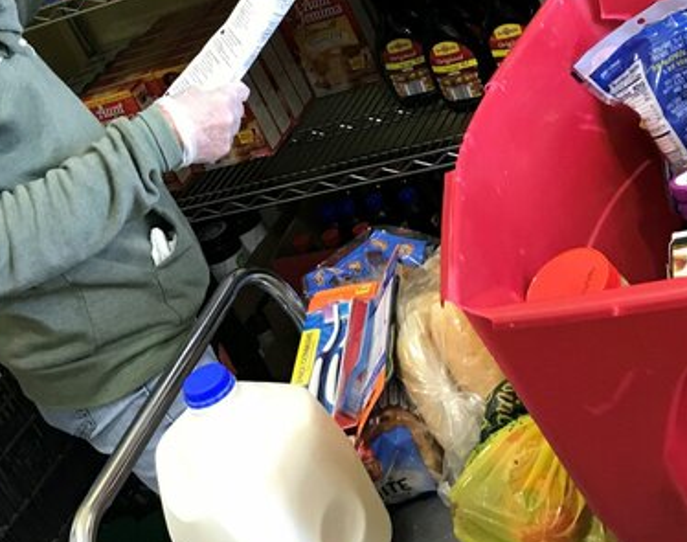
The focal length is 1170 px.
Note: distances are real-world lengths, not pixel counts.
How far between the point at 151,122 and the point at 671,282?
3.07ft

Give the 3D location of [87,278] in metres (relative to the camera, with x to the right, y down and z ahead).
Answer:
(-0.36, 0.01, 1.71)

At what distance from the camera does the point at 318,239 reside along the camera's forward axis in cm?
256

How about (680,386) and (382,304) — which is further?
(382,304)

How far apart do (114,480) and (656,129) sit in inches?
25.8

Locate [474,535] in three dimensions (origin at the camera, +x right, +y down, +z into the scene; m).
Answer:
(0.13, 0.25, 1.16)

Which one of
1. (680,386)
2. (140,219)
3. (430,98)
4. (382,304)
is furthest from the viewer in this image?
(430,98)

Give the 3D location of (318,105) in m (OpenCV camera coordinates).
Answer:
(-0.05, -0.35, 2.45)

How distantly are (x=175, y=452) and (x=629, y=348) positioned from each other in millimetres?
540

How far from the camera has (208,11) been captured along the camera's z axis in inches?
98.1

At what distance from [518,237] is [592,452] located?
0.71 feet

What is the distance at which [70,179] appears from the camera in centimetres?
149

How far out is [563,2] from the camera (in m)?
1.15

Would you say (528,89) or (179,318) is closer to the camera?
(528,89)

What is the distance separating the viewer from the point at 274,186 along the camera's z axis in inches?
89.5

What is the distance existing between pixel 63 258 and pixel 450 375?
544 mm

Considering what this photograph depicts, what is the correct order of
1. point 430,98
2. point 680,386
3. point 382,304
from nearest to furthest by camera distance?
1. point 680,386
2. point 382,304
3. point 430,98

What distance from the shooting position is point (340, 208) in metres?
2.45

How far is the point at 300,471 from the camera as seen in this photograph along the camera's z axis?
1.15 meters

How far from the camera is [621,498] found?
0.88 m

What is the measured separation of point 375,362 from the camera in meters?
1.31

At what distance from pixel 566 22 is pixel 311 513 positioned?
54 centimetres

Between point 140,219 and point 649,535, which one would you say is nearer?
point 649,535
